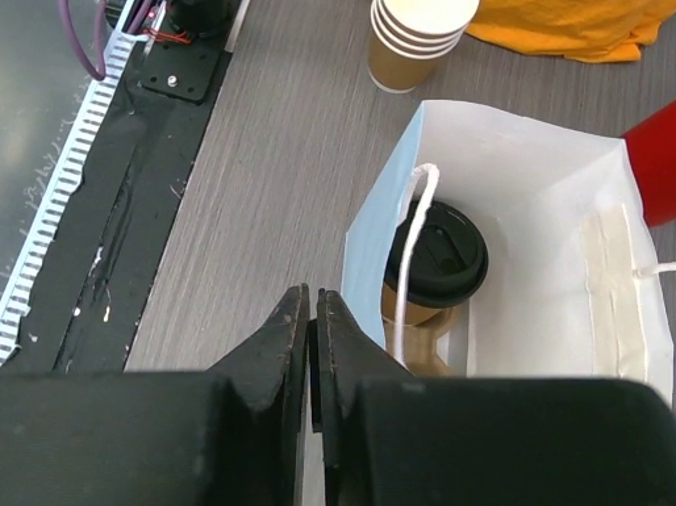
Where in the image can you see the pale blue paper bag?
(380, 228)

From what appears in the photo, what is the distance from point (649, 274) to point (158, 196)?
0.419 m

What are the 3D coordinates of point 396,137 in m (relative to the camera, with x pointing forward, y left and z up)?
(0.551, -0.062, 0.124)

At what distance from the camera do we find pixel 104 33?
0.536 m

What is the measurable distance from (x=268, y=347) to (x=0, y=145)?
528 millimetres

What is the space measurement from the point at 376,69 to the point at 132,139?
0.859 feet

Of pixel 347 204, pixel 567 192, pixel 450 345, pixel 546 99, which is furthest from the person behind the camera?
pixel 546 99

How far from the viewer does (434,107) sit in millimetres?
280

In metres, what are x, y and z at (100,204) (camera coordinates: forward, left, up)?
(0.496, 0.233, 0.048)

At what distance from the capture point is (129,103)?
0.519 meters

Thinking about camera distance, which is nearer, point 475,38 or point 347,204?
point 347,204

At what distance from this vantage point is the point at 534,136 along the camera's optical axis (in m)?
0.290

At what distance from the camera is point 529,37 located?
1.862 ft

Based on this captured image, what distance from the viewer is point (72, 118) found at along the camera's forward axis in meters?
0.511

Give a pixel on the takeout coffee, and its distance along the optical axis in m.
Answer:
[437, 254], 0.358 m

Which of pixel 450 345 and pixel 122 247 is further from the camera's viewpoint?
pixel 122 247

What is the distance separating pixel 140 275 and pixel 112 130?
0.153m

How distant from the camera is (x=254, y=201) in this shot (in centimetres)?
51.7

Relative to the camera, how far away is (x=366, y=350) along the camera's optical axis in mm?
97
